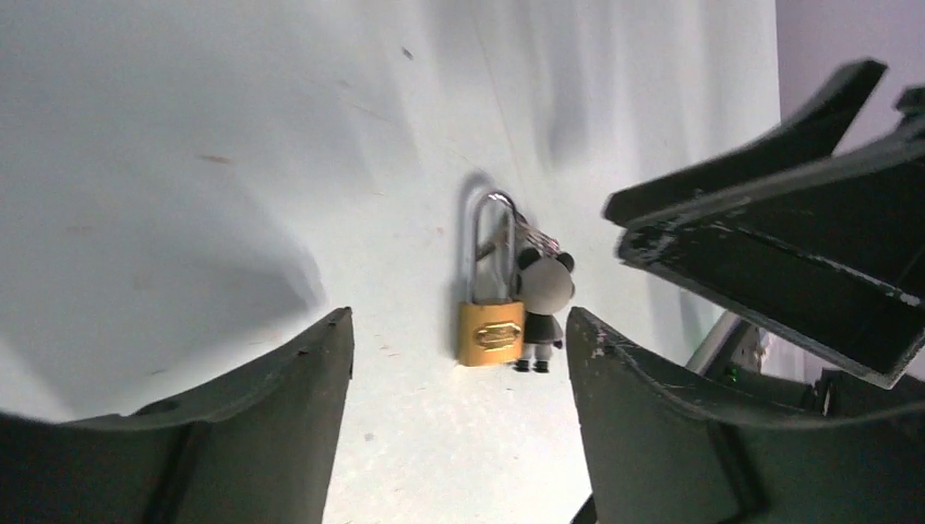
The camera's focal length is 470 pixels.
Is the brass padlock seen at (490, 319) on the gripper's right or left side?
Answer:
right
How much approach distance remains between the fingertips and the shackle seen at (495, 195) (cm)? Digits only.
Answer:
7.3
Compute the lateral displacement of the shackle seen at (495, 195) from the center of the fingertips. Use cm.
Answer:
right: 1.5
What distance along the pointing axis separates the jaws from the brass padlock seen at (490, 319) (cm)? Digits only.
Answer:
2.6
